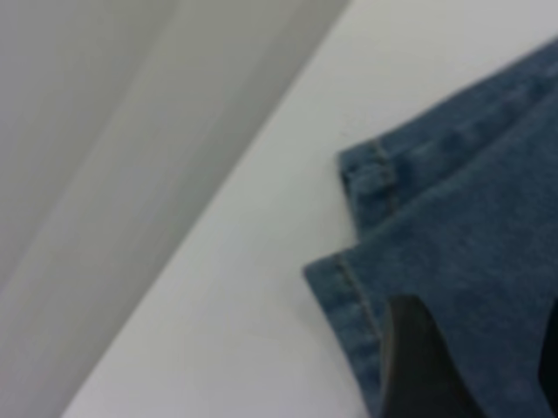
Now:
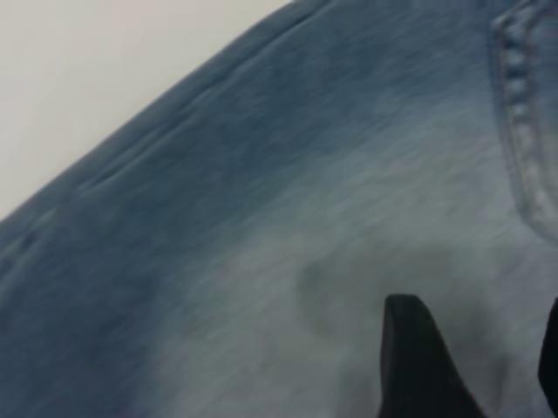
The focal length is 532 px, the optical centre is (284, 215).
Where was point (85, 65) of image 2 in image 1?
out of view
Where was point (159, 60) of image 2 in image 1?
out of view
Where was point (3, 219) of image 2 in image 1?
[487, 76]
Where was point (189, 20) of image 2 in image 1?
out of view
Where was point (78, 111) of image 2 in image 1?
out of view
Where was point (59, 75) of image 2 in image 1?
out of view
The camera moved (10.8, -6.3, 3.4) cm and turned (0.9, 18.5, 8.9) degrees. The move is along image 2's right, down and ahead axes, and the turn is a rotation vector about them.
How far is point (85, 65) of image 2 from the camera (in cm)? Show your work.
Match in image 1: out of view, so can't triangulate
Depth by eye ≈ 22.1 cm
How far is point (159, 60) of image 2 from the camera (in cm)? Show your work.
Match in image 1: out of view, so can't triangulate
Depth by eye ≈ 21.6 cm
